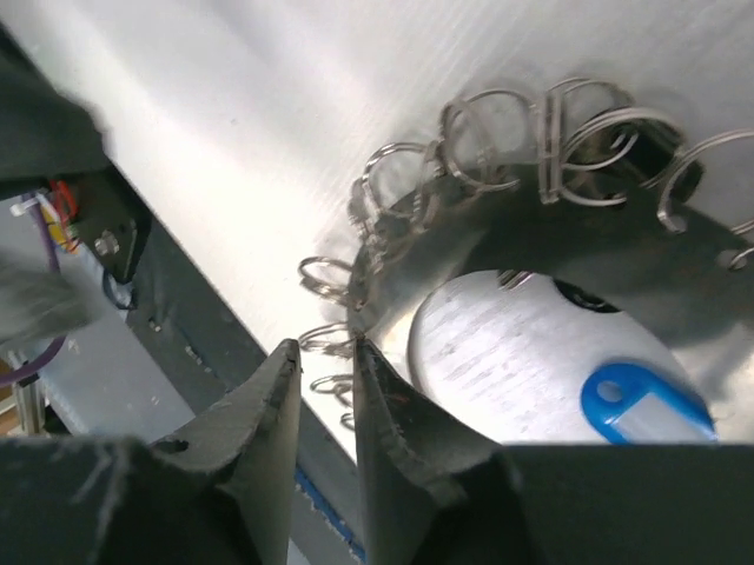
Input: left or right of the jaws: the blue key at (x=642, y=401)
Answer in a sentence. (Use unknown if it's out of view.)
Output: I'm going with right.
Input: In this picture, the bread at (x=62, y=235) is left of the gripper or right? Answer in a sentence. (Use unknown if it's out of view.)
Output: unknown
